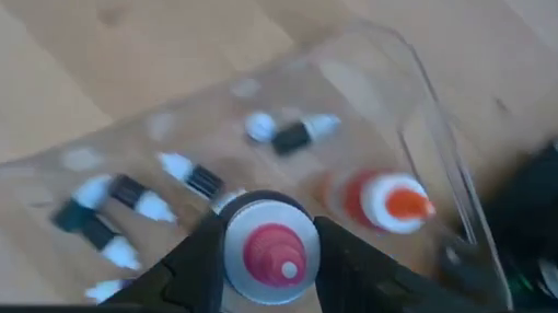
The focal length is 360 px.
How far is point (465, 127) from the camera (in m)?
0.259
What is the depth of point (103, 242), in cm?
24.9
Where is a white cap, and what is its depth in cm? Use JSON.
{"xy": [262, 128], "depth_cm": 26.0}
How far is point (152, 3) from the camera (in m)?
0.262
